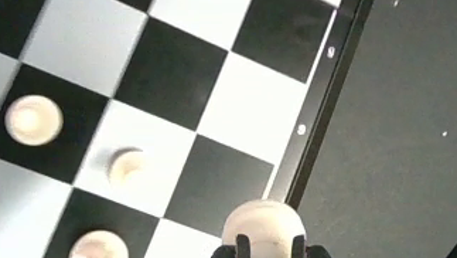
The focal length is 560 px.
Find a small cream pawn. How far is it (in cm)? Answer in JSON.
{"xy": [33, 116], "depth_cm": 17.5}
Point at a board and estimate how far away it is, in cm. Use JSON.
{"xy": [184, 29], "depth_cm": 19.6}
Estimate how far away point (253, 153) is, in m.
0.201
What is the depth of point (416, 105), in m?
0.237
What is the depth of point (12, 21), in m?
0.180
